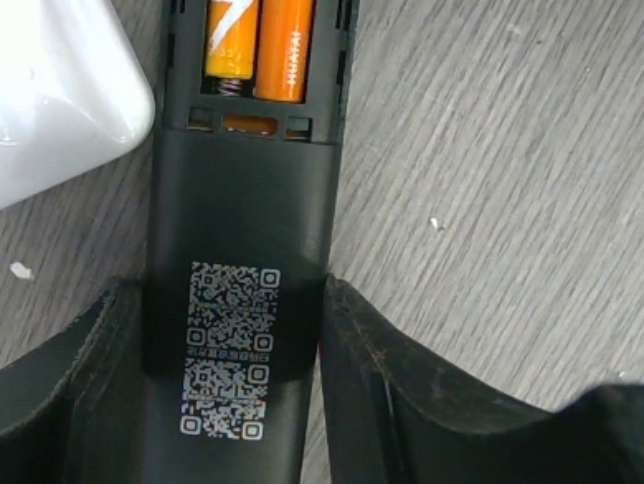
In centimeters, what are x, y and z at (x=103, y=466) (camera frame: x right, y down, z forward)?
(-2.3, 2.3, 6.5)

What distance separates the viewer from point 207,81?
0.127 metres

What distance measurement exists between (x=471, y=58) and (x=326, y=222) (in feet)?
0.162

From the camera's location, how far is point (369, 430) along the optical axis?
0.217ft

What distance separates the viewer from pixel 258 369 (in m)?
0.139

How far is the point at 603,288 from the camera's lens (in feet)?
0.541

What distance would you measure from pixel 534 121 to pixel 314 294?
6.4 cm

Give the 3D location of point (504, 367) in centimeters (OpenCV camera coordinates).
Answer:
(4.4, 3.1, 16.7)

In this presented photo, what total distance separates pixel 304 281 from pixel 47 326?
2.50 inches

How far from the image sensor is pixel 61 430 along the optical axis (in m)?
0.063

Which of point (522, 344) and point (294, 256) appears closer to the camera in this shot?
point (294, 256)

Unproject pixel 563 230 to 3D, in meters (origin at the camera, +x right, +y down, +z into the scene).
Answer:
(0.056, -0.003, 0.159)

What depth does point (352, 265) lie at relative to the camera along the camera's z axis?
0.507 ft

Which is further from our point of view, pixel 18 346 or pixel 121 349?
pixel 18 346

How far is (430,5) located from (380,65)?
1.6 cm

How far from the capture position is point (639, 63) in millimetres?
151

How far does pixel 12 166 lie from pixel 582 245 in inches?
5.09

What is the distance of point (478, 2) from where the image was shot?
0.143 m

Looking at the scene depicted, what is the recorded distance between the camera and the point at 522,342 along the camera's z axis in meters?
0.166

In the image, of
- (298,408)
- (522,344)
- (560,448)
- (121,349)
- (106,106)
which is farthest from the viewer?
(522,344)

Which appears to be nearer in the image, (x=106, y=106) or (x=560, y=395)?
(x=106, y=106)

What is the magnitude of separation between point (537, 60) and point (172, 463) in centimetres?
12.0

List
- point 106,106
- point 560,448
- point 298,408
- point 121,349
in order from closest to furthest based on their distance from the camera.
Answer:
point 560,448 → point 121,349 → point 106,106 → point 298,408
